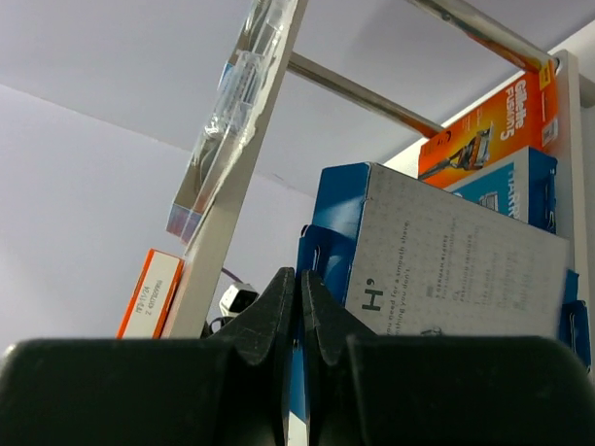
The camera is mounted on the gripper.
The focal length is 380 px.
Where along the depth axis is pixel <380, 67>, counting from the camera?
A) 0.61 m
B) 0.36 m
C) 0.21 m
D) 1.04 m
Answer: A)
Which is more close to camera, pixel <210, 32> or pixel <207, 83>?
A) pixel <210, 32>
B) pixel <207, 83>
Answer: A)
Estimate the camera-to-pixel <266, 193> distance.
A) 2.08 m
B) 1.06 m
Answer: B)
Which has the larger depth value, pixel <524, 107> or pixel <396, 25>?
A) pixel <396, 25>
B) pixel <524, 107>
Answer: A)
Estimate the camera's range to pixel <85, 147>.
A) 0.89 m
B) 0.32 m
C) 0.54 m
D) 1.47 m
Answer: A)
